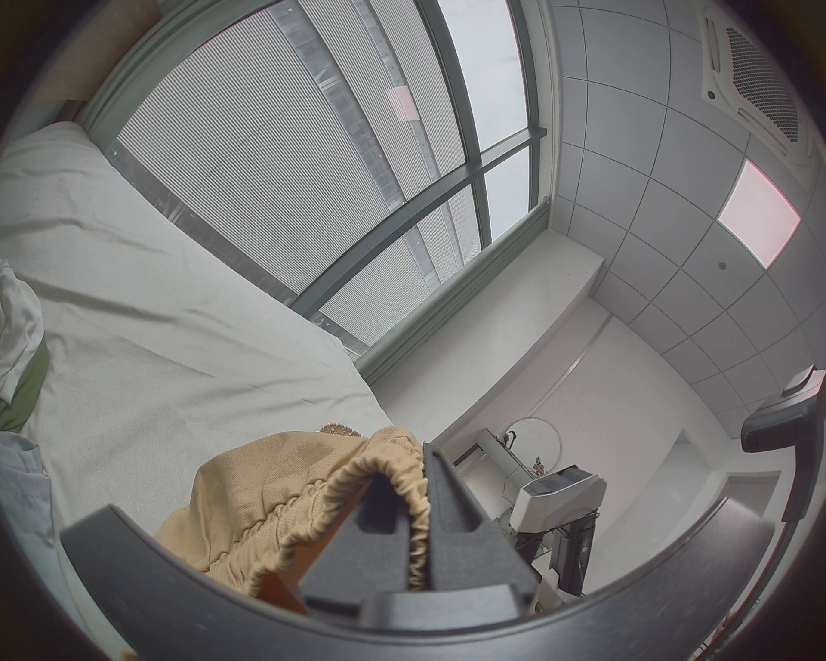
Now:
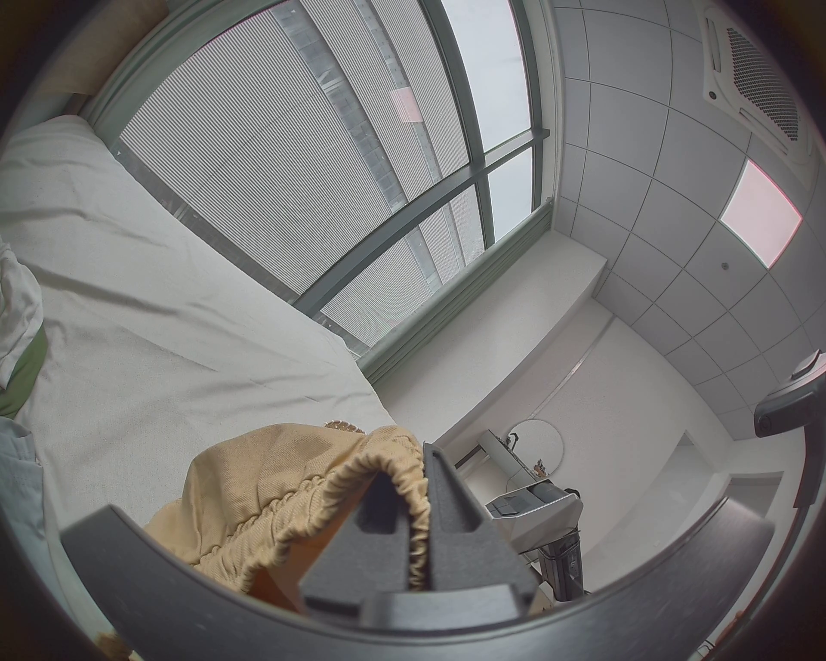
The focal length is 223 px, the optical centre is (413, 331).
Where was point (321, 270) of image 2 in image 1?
[317, 271]
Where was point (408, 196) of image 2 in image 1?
[406, 195]
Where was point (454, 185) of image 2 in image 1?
[451, 184]
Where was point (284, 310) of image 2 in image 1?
[281, 313]
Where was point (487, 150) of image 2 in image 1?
[483, 149]
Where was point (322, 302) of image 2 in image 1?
[320, 301]
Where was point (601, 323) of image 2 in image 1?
[598, 322]
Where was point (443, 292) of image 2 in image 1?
[440, 292]
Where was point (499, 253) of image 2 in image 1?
[497, 252]
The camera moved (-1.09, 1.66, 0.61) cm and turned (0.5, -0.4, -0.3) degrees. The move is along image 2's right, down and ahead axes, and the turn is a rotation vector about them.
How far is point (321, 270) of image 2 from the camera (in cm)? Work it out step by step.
Match in image 1: (317, 271)
Lens distortion: small
Corrected for the turn = (317, 271) rotated by (-0.5, 0.4, 0.3) degrees = (319, 273)
Parallax in y = 273 - 270 = 3 px, too small to triangulate
Depth by eye ≈ 133.2 cm
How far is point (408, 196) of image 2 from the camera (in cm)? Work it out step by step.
Match in image 1: (406, 195)
Lens distortion: too large to triangulate
Depth by eye ≈ 136.2 cm
